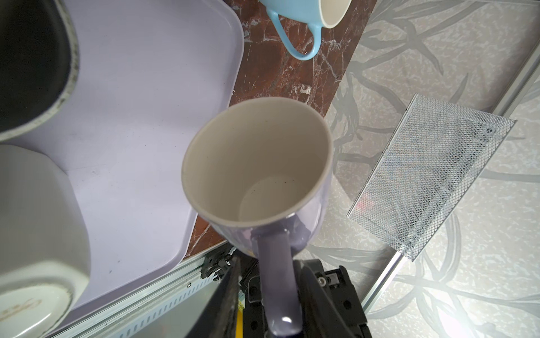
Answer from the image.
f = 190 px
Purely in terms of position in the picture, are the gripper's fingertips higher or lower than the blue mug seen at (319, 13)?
lower

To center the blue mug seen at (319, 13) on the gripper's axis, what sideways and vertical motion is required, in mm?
right 50 millimetres, up 131 millimetres

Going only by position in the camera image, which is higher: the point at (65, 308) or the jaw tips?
the jaw tips

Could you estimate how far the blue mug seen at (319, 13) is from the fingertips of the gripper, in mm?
around 220 millimetres

